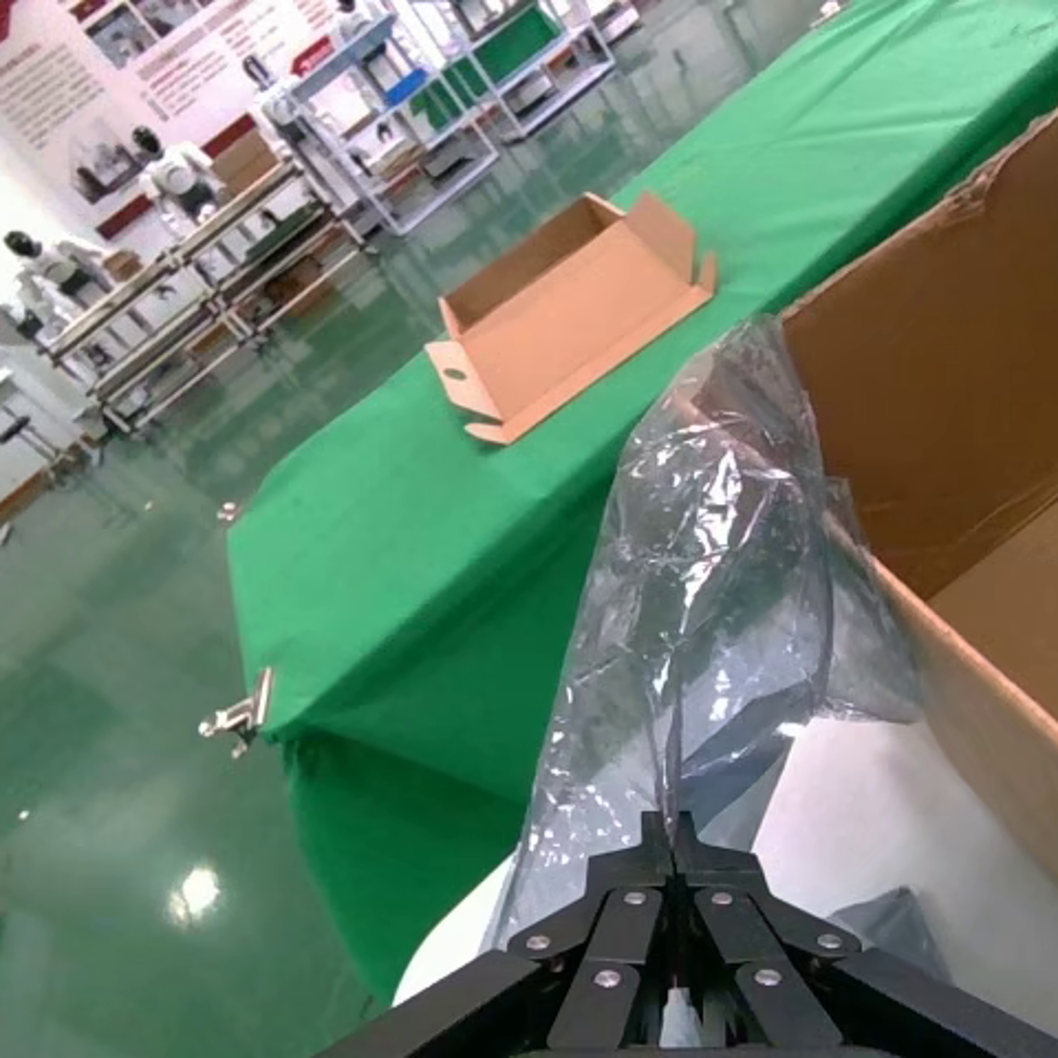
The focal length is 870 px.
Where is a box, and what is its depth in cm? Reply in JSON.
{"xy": [600, 281], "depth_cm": 93.2}
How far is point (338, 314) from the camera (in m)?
6.079
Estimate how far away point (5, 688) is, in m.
3.975
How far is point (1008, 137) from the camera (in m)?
0.791
